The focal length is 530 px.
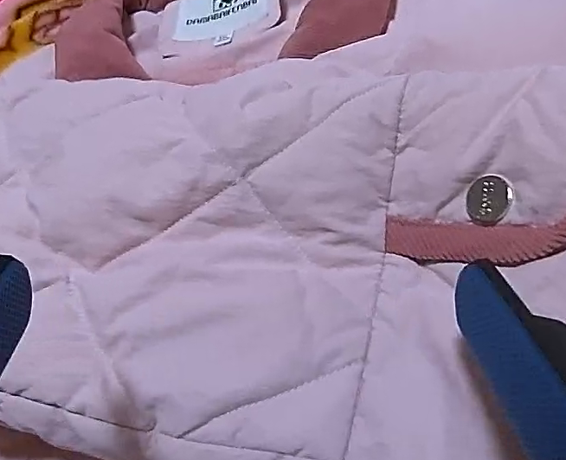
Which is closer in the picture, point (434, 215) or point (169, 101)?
point (434, 215)

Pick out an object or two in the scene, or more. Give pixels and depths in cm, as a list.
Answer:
- snap pocket (491, 199): 15.2 cm

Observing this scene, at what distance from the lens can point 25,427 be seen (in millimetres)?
156

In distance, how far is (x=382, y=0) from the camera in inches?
10.35

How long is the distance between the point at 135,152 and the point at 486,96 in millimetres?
128

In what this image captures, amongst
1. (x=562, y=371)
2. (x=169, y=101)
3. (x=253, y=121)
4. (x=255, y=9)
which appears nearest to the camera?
(x=562, y=371)

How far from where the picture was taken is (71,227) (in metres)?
0.182

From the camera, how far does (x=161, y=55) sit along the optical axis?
1.052ft

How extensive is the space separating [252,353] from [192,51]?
0.739 ft

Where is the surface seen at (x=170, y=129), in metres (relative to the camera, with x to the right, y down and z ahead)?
(-0.042, -0.037, 0.194)

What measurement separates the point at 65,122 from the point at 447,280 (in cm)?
17.0

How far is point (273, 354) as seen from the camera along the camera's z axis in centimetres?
14.8

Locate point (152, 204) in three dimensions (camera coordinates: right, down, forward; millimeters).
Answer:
(-45, -8, 180)

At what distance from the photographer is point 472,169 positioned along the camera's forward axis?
15.8 cm

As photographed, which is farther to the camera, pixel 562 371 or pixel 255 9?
pixel 255 9

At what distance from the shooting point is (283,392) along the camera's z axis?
14.2 cm

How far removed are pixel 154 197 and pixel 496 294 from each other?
0.121m

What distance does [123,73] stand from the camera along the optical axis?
29.7 cm
